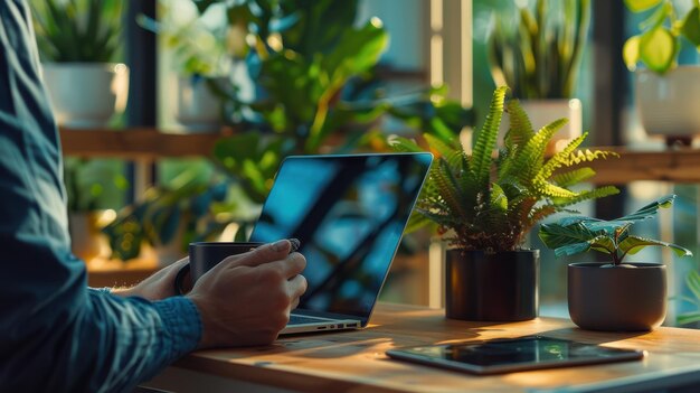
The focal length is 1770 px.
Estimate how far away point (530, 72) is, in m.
3.371
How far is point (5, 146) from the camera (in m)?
1.587
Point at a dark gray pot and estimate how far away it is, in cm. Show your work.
Location: (617, 296)
Edges: (568, 295), (665, 298)
Size in the image = sqrt((665 - 568)^2 + (298 - 295)^2) = 97 px
True size: about 10.3 cm
Depth = focal length * true size / size in the image = 1770 * 10.3 / 97 = 187.9 cm
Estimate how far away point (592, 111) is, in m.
3.500
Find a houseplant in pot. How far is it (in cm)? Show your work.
Location: (499, 208)
Edges: (472, 318), (521, 108)
Size in the image = sqrt((521 - 472)^2 + (318 - 108)^2) = 216 px
True size: about 24.1 cm
Depth = focal length * true size / size in the image = 1770 * 24.1 / 216 = 197.5 cm
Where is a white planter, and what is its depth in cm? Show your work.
Location: (86, 92)
Edges: (48, 91), (128, 93)
Size in the image = sqrt((128 - 48)^2 + (93 - 91)^2) = 80 px
True size: about 15.3 cm
Depth = focal length * true size / size in the image = 1770 * 15.3 / 80 = 338.5 cm
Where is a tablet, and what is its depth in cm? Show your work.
Location: (512, 354)
Edges: (387, 354), (644, 354)
Size in the image = 644 - 387 = 257 px
True size: about 24.3 cm
Depth = focal length * true size / size in the image = 1770 * 24.3 / 257 = 167.4 cm
